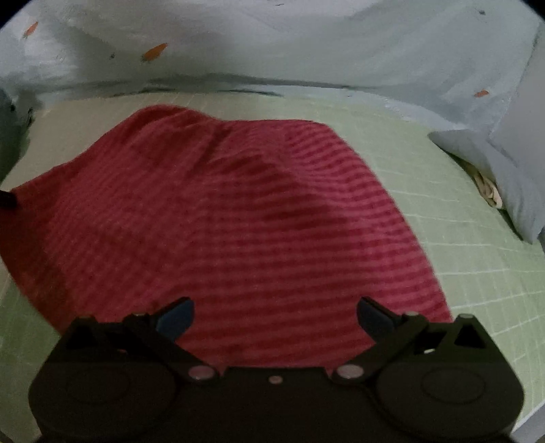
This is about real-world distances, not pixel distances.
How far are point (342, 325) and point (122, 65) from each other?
0.64 meters

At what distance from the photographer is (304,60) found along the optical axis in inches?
17.01

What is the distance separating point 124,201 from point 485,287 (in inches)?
18.61

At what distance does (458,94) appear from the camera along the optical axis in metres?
0.47

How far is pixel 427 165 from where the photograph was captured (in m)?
0.42

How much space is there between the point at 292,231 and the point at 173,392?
0.725 feet

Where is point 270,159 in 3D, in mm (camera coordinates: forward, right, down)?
(288, -6, -89)

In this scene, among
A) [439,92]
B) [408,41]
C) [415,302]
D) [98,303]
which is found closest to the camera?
[98,303]

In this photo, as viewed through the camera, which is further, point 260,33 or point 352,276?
point 260,33

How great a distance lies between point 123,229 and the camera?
0.23 metres

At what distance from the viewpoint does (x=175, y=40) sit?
1.193ft

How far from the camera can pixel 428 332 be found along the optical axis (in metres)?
0.07

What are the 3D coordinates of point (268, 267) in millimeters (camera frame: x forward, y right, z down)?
(232, -7, 29)

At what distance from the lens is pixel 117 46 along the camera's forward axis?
13.64 inches

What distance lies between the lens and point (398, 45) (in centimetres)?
38.5

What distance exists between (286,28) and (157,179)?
0.38 m

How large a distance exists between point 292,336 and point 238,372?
15.1 centimetres

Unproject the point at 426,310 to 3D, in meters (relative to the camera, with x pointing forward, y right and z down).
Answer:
(0.221, 0.157, 0.078)

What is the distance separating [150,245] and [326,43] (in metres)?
0.49

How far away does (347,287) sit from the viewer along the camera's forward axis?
230 millimetres

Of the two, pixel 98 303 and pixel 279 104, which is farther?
pixel 279 104

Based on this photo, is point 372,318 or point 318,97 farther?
point 318,97

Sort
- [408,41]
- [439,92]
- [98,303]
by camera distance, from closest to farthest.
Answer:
[98,303]
[408,41]
[439,92]
